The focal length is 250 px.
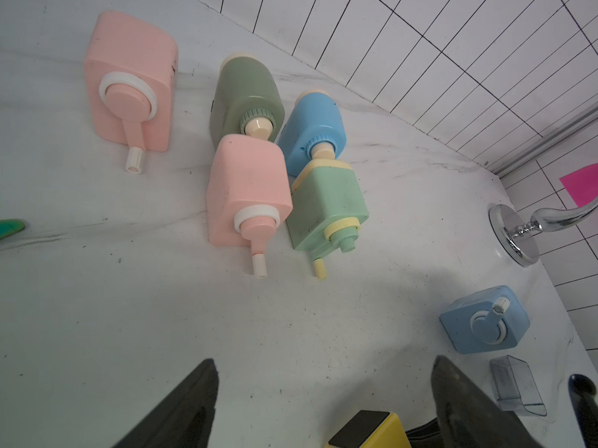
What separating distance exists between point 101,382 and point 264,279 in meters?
0.127

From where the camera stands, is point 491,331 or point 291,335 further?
point 491,331

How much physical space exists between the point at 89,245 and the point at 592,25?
84.5 cm

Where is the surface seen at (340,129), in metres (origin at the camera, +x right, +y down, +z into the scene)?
(0.047, -0.097, 0.274)

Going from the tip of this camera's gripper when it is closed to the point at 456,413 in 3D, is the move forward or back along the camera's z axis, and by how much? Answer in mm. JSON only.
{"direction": "back", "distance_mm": 23}

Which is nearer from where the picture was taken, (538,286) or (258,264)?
(258,264)

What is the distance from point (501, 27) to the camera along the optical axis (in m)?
0.451

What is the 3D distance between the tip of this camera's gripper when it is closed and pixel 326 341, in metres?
0.161

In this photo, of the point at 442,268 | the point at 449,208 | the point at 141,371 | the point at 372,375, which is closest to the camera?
the point at 141,371

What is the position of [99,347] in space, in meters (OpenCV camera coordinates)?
(-0.127, 0.074, 0.169)

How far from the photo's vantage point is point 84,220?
0.197 metres

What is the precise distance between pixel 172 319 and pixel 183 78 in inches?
10.18

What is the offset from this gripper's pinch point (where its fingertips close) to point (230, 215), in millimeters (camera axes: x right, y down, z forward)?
(-57, -57, 98)

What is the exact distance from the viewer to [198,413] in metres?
0.084

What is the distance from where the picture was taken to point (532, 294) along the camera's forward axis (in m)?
0.509

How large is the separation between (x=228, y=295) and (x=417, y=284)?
10.26 inches

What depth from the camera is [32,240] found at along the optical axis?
0.179m

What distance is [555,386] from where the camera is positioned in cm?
40.0

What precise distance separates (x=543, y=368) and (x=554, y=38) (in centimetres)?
58.9

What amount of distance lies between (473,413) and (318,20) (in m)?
0.539

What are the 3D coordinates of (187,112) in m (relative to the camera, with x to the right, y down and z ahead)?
(-0.122, -0.116, 0.290)

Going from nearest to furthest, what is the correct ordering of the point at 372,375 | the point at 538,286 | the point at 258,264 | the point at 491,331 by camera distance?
the point at 258,264
the point at 372,375
the point at 491,331
the point at 538,286

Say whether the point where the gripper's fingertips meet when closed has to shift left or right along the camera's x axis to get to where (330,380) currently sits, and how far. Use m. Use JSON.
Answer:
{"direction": "right", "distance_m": 0.023}

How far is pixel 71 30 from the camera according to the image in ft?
0.878

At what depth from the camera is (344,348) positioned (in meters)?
0.250

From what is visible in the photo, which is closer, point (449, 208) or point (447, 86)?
point (449, 208)

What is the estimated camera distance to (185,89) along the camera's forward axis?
303mm
